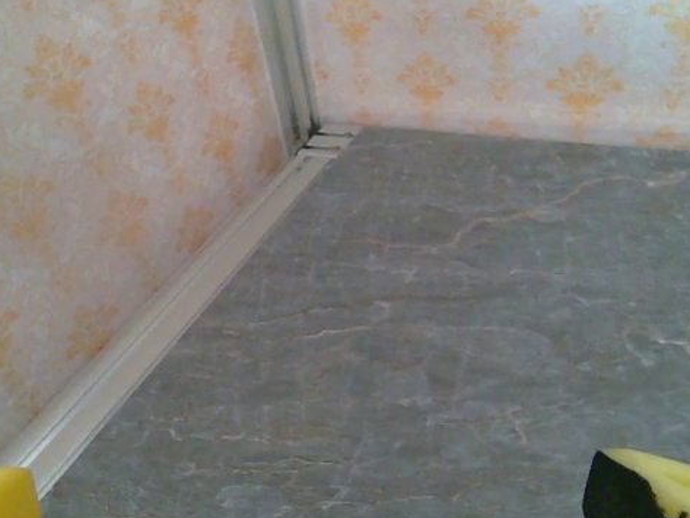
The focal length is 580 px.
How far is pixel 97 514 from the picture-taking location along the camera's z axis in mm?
296

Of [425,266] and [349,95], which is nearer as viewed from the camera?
[425,266]

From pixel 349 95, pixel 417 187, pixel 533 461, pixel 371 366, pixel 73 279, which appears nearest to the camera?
pixel 533 461

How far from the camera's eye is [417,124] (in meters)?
0.596

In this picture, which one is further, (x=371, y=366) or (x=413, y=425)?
(x=371, y=366)

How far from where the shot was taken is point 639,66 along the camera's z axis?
1.608ft

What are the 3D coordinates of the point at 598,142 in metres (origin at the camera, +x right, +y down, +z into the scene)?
(0.219, -0.101, 0.513)

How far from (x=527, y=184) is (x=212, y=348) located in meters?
0.282

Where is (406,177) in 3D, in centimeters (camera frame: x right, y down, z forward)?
(5.3, -7.2, 51.2)

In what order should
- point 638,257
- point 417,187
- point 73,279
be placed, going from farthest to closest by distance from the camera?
1. point 417,187
2. point 73,279
3. point 638,257

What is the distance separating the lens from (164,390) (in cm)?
35.8

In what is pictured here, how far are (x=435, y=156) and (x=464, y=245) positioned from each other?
0.436 ft

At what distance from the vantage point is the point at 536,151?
51.4 centimetres

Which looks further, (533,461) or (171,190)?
(171,190)

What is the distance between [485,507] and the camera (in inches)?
10.82

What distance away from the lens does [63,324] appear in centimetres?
42.3

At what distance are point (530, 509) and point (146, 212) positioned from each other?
36.9 centimetres

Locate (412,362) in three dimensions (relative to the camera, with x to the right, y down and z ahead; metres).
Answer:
(0.040, 0.062, 0.348)

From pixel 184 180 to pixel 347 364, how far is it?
0.863ft

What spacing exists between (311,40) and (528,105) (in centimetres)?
23.1

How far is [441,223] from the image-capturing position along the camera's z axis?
0.452 m

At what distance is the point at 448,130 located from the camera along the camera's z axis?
0.570 m

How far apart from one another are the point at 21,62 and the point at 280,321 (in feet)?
0.797
